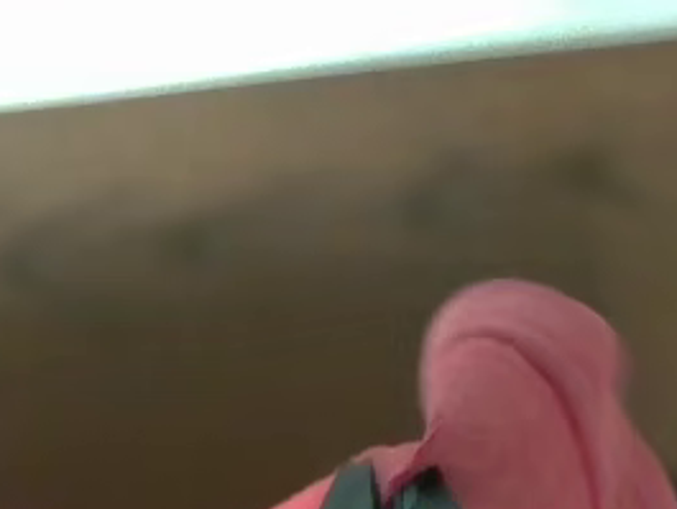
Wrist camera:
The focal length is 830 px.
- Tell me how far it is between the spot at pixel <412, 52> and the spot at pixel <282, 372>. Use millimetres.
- 193 mm
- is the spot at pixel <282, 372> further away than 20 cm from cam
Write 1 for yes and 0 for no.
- 1
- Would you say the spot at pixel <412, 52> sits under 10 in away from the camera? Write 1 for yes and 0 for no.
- 0
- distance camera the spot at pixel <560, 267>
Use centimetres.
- 42.9 cm
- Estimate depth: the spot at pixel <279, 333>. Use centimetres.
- 45.0 cm
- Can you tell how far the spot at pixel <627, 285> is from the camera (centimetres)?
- 41.9 cm
